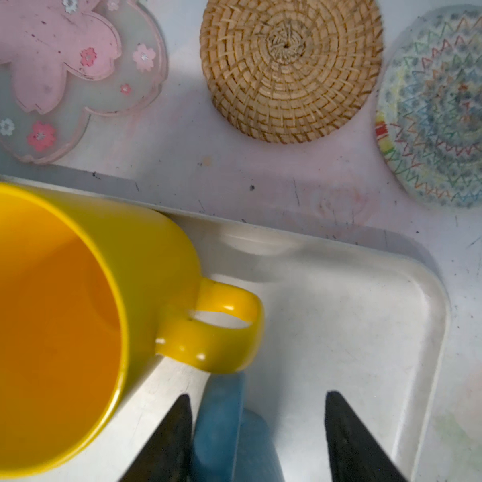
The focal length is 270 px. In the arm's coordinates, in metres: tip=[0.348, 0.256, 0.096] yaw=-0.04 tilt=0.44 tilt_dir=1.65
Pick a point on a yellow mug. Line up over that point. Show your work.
Yellow mug: at (13, 402)
Going straight down, the gripper lands at: (262, 330)
Error right in the image ~ -0.085 m
Error up in the image ~ 0.000 m
Image right, in the arm's axes = (cos(yaw), sin(yaw)) = (cos(-0.04), sin(-0.04)) = (0.999, -0.040)
Image up, in the arm's axes = (-sin(yaw), cos(yaw)) = (0.040, 0.999)
Move = error right * image right + error up * image up = -0.085 * (0.999, -0.040) + 0.000 * (0.040, 0.999) = (-0.085, 0.003) m
Target = tip + move = (0.348, 0.256) + (-0.085, 0.003) = (0.263, 0.259) m
Length of the move = sqrt((-0.085)**2 + 0.003**2) = 0.085 m
Already lined up (within 0.02 m)? 0.085 >= 0.02, so no
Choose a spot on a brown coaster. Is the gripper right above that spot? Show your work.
Brown coaster: at (291, 56)
Going straight down, the gripper lands at: (262, 330)
Error right in the image ~ 0.017 m
Error up in the image ~ 0.159 m
Image right, in the arm's axes = (cos(yaw), sin(yaw)) = (cos(-0.04), sin(-0.04)) = (0.999, -0.040)
Image up, in the arm's axes = (-sin(yaw), cos(yaw)) = (0.040, 0.999)
Move = error right * image right + error up * image up = 0.017 * (0.999, -0.040) + 0.159 * (0.040, 0.999) = (0.023, 0.158) m
Target = tip + move = (0.348, 0.256) + (0.023, 0.158) = (0.371, 0.414) m
Length of the move = sqrt(0.023**2 + 0.158**2) = 0.160 m
Lined up (within 0.02 m)? 0.160 >= 0.02, so no
